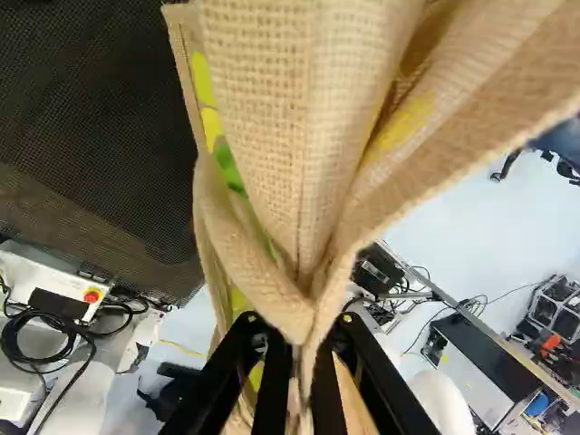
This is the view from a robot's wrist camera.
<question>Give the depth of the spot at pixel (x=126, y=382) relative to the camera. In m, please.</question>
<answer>Roughly 1.274 meters</answer>
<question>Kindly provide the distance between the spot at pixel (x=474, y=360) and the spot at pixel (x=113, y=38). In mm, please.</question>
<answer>Roughly 2554 millimeters</answer>
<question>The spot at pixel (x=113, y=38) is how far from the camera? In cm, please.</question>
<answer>Roughly 29.3 centimeters</answer>
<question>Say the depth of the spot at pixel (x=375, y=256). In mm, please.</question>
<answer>Roughly 812 millimeters</answer>
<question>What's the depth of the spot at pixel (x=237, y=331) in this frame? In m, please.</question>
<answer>Roughly 0.116 meters</answer>
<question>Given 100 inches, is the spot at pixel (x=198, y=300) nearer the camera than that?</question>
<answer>Yes</answer>
